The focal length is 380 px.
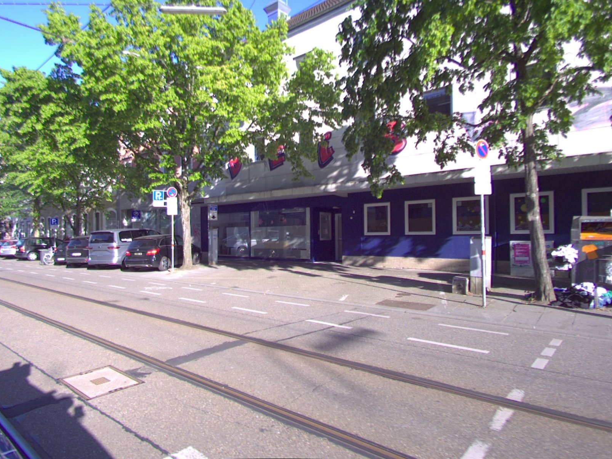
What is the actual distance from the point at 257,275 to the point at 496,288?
8.04m

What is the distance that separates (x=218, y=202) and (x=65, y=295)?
34.0 ft

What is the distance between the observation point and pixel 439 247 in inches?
568

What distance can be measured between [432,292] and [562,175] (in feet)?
19.4

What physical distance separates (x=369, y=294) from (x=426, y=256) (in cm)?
542

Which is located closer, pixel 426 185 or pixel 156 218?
pixel 426 185

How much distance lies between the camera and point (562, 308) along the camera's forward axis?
25.4ft

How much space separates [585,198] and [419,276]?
5.23 m

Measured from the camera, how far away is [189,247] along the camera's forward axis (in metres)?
16.5

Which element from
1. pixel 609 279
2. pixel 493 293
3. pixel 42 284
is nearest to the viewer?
pixel 609 279

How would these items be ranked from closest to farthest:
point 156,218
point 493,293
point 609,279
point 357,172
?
point 609,279, point 493,293, point 357,172, point 156,218

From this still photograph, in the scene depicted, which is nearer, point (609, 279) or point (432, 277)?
point (609, 279)

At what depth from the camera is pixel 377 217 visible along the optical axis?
17740 millimetres

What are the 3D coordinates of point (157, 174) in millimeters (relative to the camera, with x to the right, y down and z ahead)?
(-7567, -2704, 19013)

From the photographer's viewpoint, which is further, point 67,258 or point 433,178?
point 67,258

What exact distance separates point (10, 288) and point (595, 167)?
58.9 ft

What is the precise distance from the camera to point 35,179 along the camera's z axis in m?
23.0

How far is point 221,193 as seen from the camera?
21897 mm

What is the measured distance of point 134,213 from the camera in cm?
2806

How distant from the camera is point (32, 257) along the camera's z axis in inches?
1028

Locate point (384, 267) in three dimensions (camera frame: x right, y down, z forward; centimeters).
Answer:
(315, 150, 1569)

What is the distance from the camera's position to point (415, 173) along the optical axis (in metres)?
14.9

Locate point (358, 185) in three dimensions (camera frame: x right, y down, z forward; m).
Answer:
(1.98, -1.61, 14.61)
